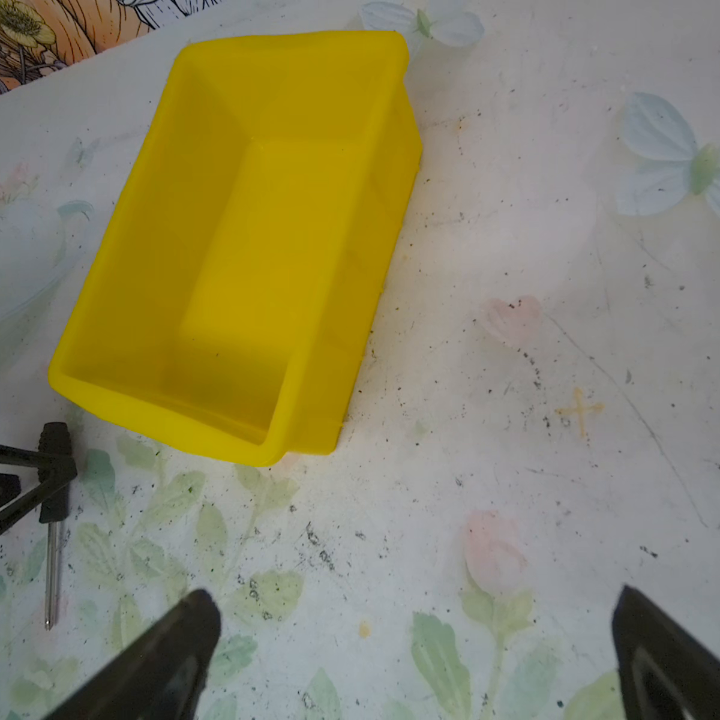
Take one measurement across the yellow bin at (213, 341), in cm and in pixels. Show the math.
True size ≈ 24.6 cm
Edges: (179, 448), (307, 34)
Size in the image = sqrt((307 - 179)^2 + (448 - 34)^2) = 433 px
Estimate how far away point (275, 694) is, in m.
0.244
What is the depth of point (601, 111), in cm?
26.7
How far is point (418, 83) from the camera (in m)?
0.316
